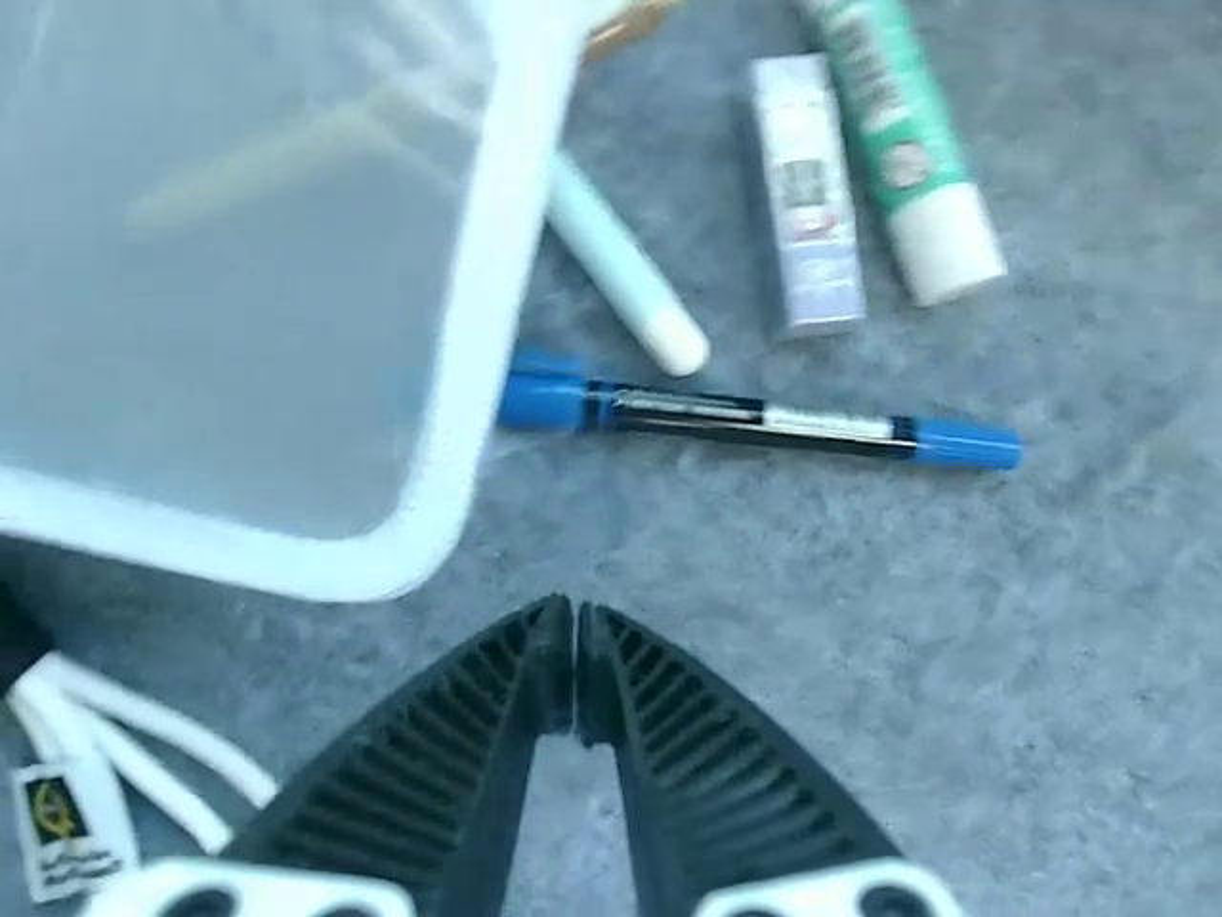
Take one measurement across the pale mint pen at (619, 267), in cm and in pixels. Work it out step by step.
True size: about 1.3 cm
Endpoints: (597, 285), (642, 250)
Size in the image = sqrt((642 - 597)^2 + (285 - 250)^2) = 57 px
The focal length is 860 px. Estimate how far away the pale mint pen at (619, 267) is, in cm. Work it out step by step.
Depth = focal length * true size / size in the image = 860 * 1.3 / 57 = 19.6 cm
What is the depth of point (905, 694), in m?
0.199
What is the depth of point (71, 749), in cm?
17.8
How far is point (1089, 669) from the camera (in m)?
0.202
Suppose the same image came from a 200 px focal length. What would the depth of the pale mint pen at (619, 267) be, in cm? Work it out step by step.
Depth = focal length * true size / size in the image = 200 * 1.3 / 57 = 4.6 cm
